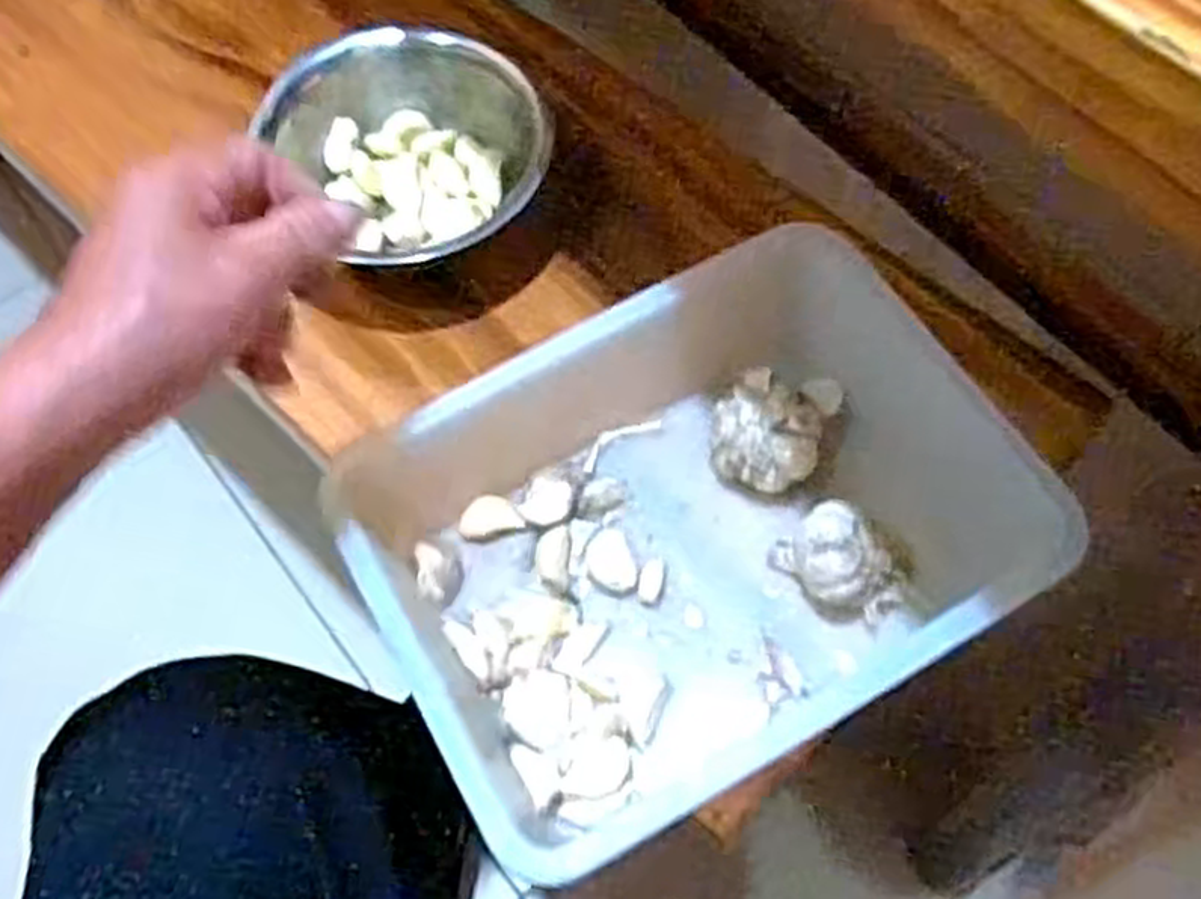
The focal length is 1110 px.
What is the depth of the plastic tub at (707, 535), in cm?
49.6
